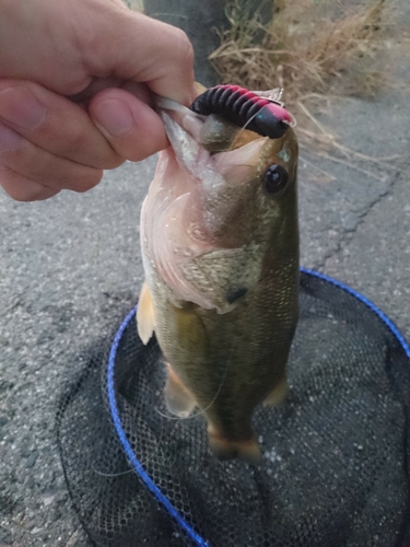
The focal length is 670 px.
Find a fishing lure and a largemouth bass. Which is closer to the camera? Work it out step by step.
Fishing lure: pixel (244, 109), depth ≈ 34.4 cm
Largemouth bass: pixel (222, 269), depth ≈ 44.8 cm
Depths: 34.4 < 44.8
Closer: fishing lure
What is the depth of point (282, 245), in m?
0.459
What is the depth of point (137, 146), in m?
0.394
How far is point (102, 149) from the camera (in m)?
0.403
